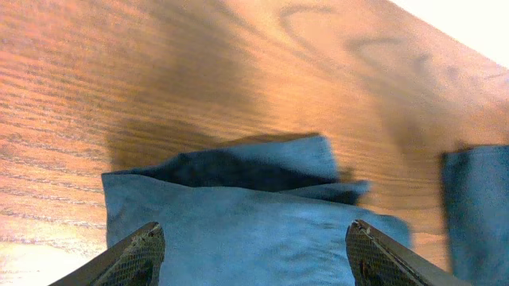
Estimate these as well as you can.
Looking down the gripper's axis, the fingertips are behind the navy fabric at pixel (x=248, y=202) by 0.116 m.
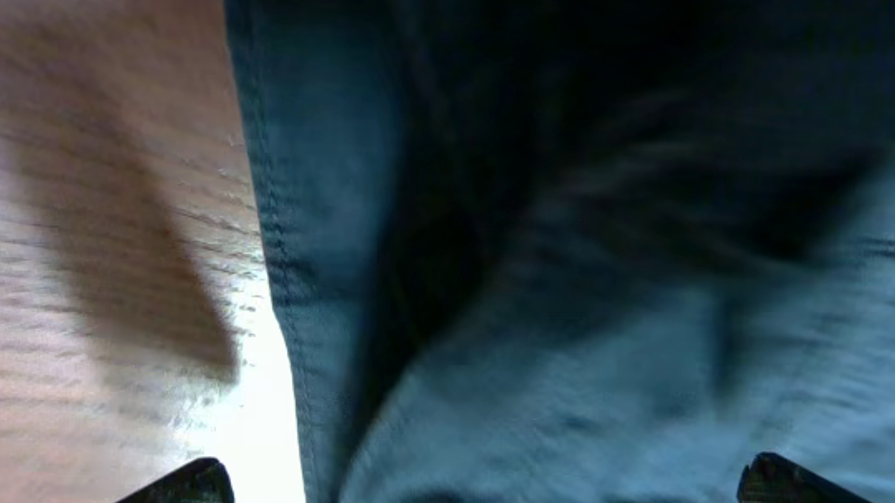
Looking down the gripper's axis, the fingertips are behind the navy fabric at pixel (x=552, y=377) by 0.037 m.
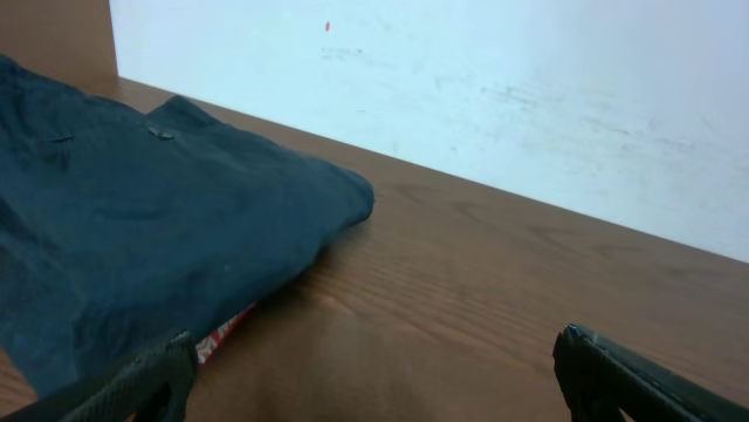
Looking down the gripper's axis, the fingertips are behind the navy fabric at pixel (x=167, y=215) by 0.122 m.
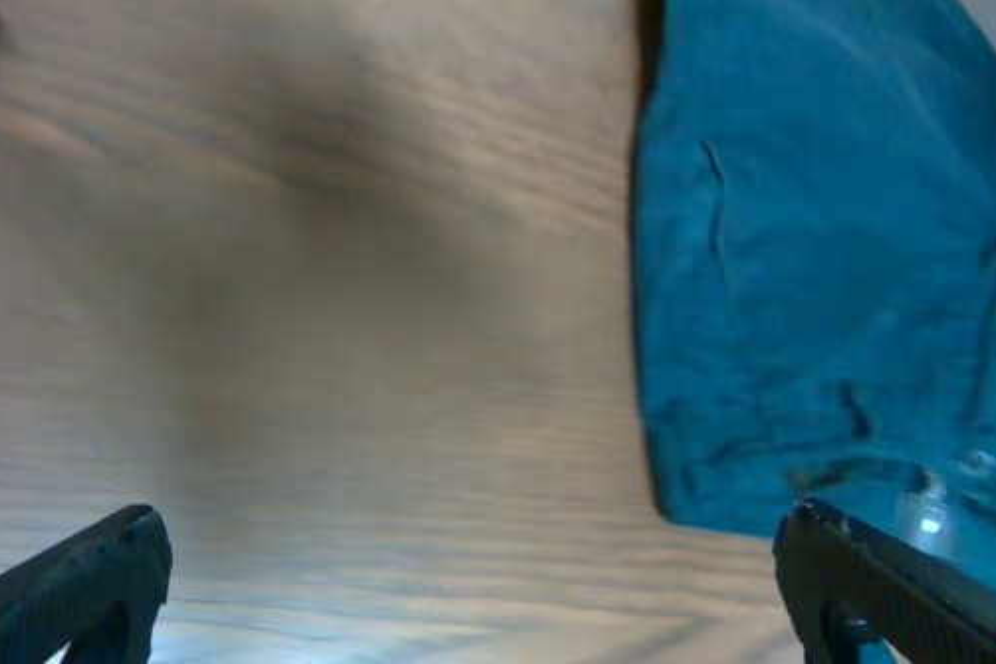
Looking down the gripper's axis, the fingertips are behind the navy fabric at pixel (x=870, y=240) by 0.307 m.
